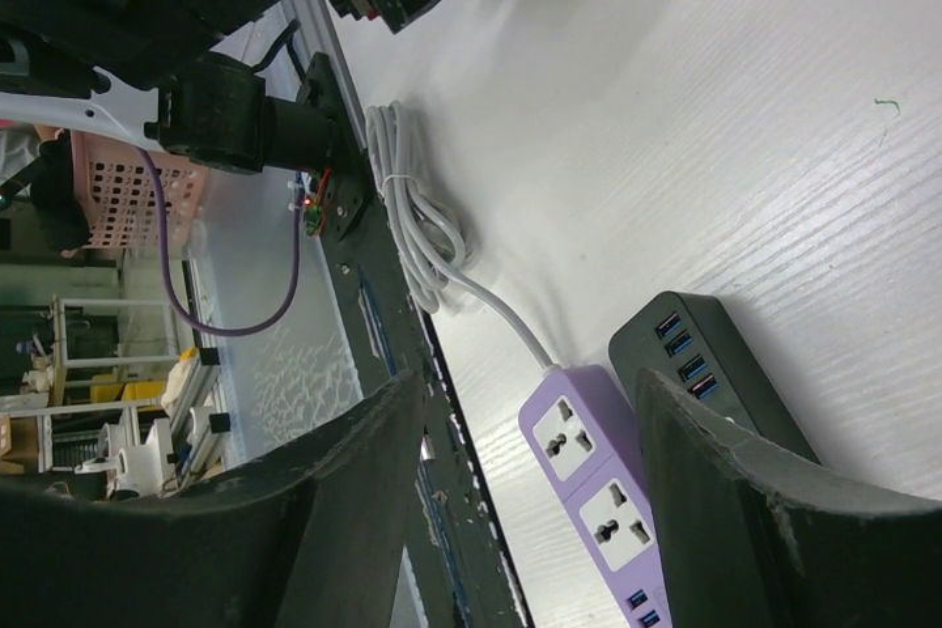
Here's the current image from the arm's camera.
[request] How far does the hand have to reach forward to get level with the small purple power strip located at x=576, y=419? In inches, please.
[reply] 2.3 in
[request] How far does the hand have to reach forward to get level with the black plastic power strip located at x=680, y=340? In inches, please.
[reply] 2.5 in
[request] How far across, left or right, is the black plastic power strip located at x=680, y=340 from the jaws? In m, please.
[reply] right: 0.064 m
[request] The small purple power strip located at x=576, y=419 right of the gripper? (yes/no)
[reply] yes
